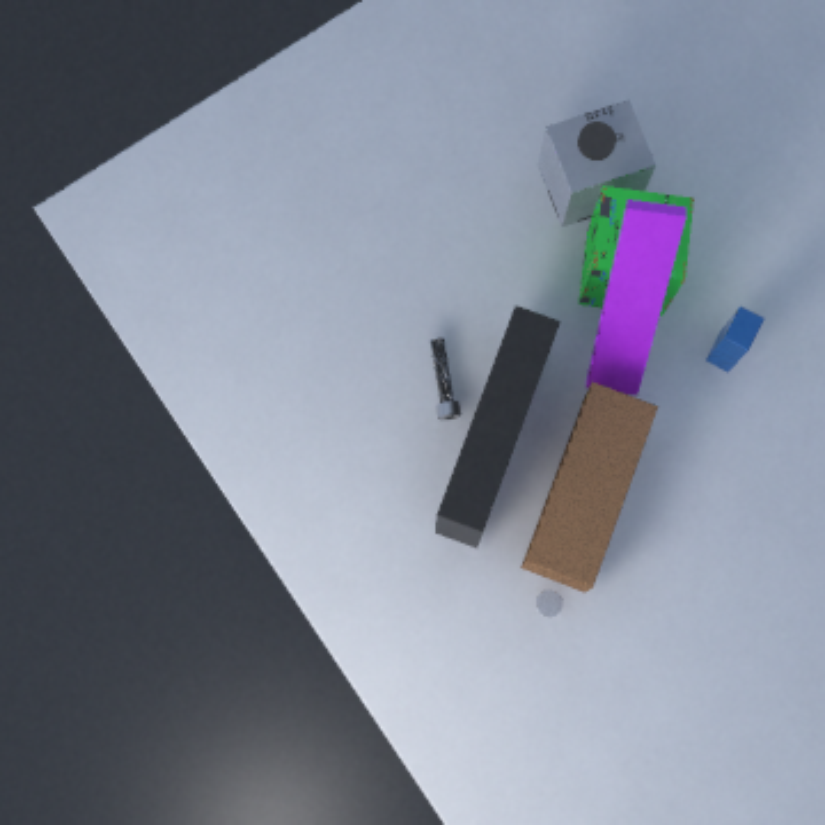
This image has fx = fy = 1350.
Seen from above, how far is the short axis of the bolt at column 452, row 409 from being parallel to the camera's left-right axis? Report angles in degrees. 7
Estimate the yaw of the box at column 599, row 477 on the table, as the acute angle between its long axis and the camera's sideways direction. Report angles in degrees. 69
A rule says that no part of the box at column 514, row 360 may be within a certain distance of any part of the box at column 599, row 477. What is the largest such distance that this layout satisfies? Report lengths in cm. 3.6
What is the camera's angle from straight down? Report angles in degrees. 12
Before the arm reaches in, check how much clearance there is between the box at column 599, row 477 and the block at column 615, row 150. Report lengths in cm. 13.9
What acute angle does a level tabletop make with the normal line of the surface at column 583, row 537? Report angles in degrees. 90
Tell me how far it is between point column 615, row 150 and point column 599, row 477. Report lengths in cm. 24.6
